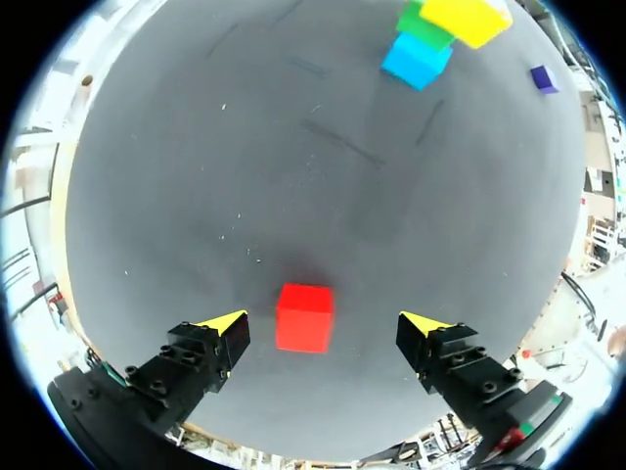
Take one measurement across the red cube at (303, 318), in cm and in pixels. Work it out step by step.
Real size ≈ 3.0 cm
Opposite edges: (277, 316), (333, 321)
Size in pixels = √((333 − 277)² + (321 − 316)²) = 56 px
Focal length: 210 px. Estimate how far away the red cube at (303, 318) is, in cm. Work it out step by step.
Distance = focal length × real size / size in pixels = 210 × 3.0 / 56 = 11.2 cm
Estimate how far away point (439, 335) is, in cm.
6.4
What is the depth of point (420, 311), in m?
0.14
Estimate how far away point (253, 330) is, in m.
0.14
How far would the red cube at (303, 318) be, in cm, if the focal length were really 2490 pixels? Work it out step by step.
Distance = focal length × real size / size in pixels = 2490 × 3.0 / 56 = 133.4 cm
